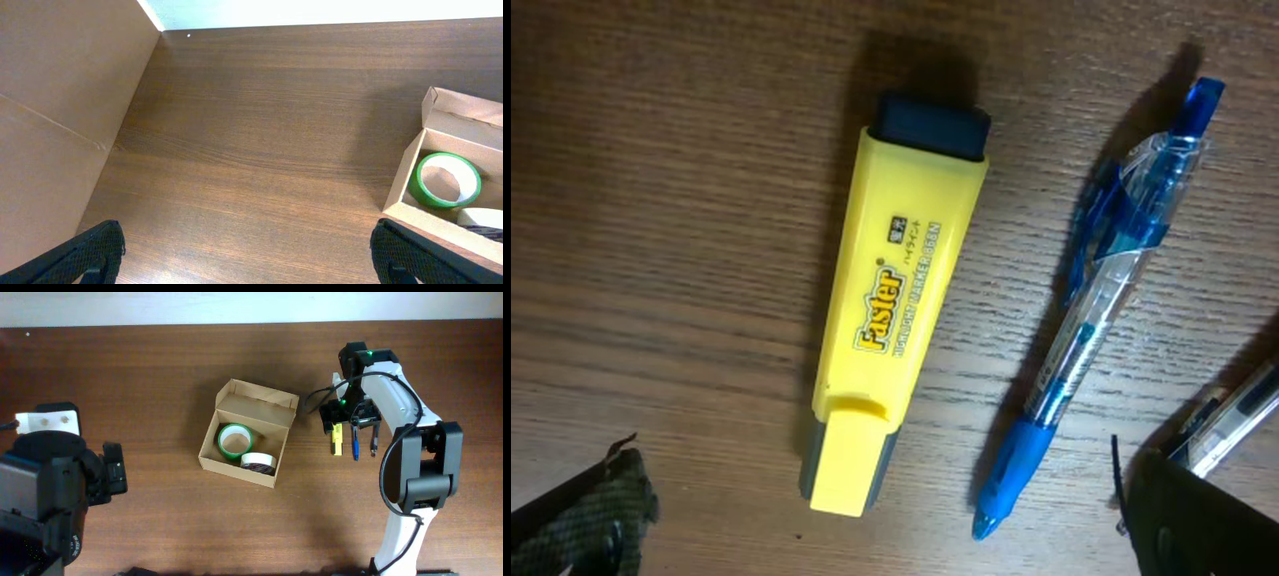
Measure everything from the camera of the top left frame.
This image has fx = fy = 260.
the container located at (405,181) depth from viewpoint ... 15.7 inches
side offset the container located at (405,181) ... right by 9.5 inches
